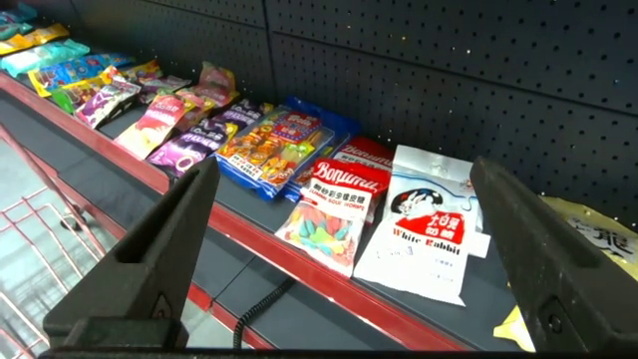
- i need the depth for the spot at (428, 78)
No need to be exact.
- Approx. 529 mm
- How far is the spot at (89, 233) away from the white bag seen at (424, 234)? No need to be exact.
- Approx. 1144 mm
